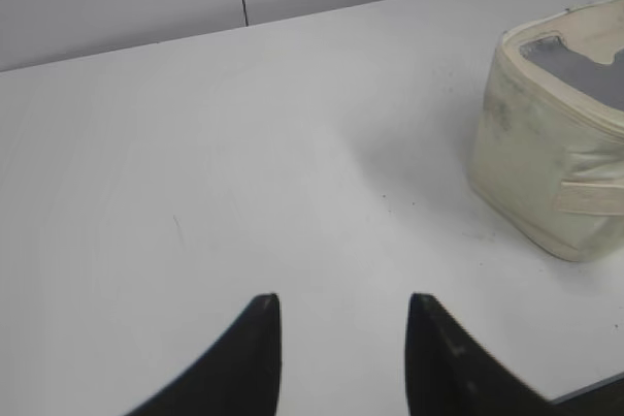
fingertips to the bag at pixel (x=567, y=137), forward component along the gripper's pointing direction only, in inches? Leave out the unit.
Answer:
9.3
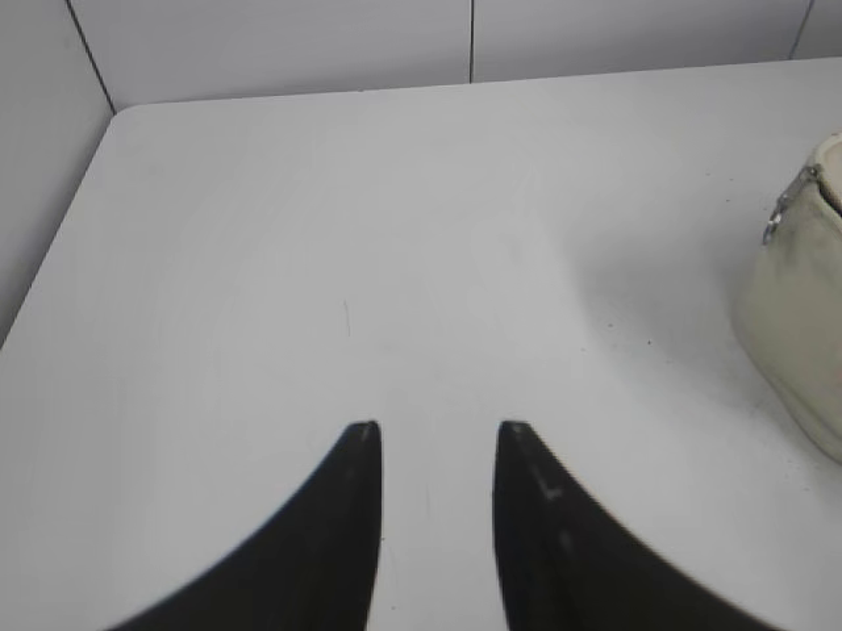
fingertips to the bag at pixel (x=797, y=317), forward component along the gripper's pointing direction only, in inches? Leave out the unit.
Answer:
9.7
